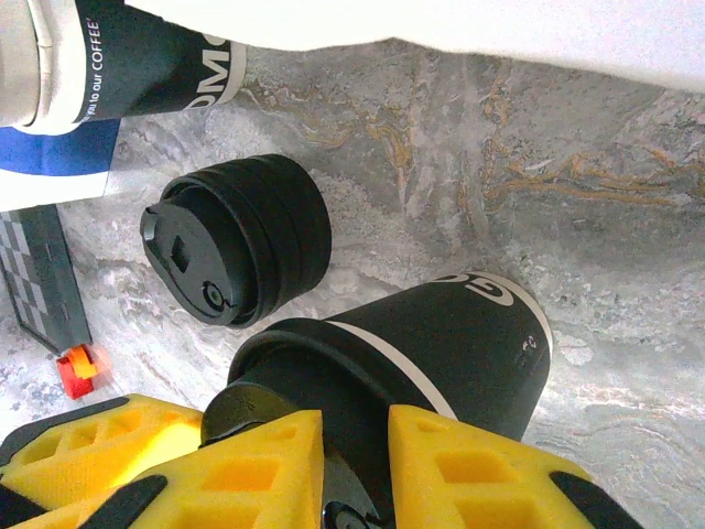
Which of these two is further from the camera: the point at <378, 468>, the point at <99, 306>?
the point at <99, 306>
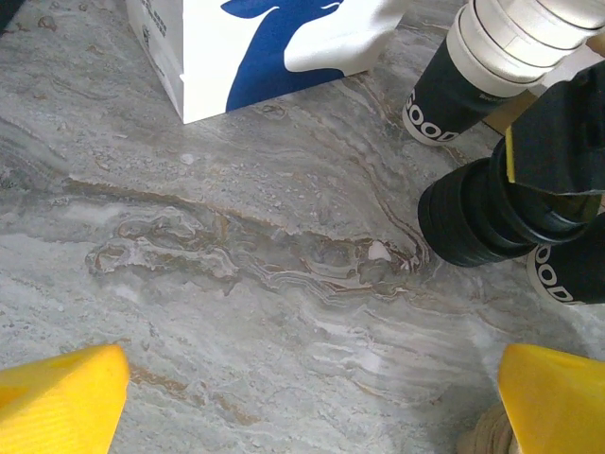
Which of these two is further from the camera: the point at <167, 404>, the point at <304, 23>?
the point at <304, 23>
